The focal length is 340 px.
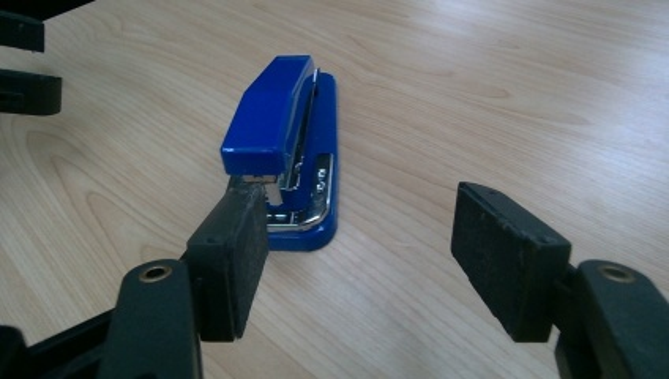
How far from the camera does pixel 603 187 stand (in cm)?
18.1

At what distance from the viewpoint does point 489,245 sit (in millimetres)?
83

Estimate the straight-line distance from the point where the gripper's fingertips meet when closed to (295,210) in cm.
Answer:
6.0

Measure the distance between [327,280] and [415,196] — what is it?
0.066 metres

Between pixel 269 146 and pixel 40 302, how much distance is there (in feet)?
0.442

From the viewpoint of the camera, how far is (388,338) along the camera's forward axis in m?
0.140

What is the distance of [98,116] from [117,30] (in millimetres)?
131

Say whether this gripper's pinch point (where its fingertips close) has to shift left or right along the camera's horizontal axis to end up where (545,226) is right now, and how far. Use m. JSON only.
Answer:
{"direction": "right", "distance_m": 0.037}

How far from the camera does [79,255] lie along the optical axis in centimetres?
17.4

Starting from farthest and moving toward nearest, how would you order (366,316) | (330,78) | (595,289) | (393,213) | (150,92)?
(150,92), (330,78), (393,213), (366,316), (595,289)

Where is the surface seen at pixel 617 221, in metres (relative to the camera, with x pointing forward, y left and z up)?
(0.167, -0.140, -0.016)

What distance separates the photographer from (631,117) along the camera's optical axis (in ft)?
0.696

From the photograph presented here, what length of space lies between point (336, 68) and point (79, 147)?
186 millimetres

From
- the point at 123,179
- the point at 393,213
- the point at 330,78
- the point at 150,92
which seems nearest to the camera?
the point at 393,213

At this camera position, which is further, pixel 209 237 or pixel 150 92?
pixel 150 92

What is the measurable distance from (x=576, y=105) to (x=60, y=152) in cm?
33.9

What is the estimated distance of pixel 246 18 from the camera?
32.5 centimetres

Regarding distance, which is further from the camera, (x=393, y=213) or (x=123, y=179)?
(x=123, y=179)

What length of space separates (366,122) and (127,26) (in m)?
0.271

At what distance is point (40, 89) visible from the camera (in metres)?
0.191

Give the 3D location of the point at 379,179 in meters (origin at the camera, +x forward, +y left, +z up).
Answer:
(0.193, -0.026, 0.006)

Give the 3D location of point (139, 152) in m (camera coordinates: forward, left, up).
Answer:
(0.218, 0.124, 0.024)

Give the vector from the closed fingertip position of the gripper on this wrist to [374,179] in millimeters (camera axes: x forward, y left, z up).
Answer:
(81, -14, 12)

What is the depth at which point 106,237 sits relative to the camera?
180mm

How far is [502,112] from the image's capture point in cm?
22.1

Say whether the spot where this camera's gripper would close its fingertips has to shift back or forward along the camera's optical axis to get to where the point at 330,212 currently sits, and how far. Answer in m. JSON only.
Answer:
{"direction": "forward", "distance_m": 0.056}

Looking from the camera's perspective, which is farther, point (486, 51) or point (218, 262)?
point (486, 51)
